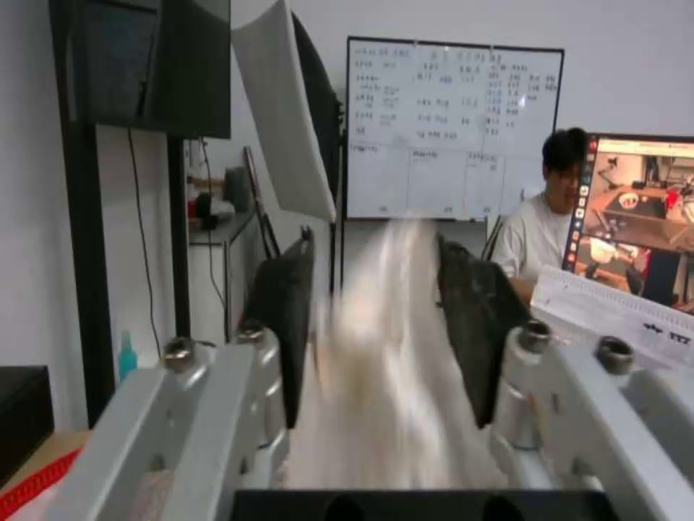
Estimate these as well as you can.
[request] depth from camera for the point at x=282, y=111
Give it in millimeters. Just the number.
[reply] 1569
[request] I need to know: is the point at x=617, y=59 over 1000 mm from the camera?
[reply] Yes
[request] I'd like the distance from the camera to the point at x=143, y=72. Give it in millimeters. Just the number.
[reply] 789
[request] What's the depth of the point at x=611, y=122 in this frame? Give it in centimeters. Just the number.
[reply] 281.3
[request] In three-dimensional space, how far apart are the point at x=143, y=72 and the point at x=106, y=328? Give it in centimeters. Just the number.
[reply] 43.4
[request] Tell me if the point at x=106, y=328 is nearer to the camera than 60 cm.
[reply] No
